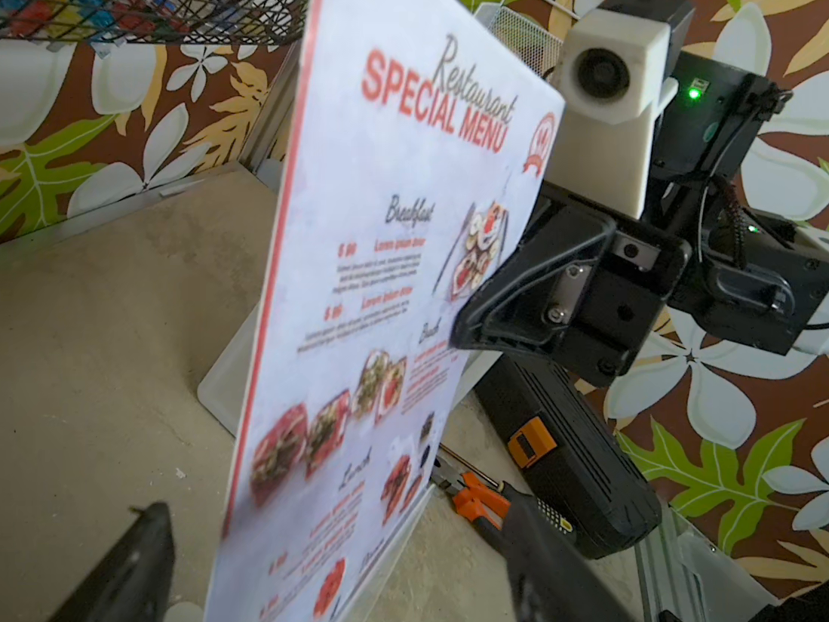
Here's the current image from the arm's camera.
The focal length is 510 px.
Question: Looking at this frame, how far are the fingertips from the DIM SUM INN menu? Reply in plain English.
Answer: My estimate: 0.076m.

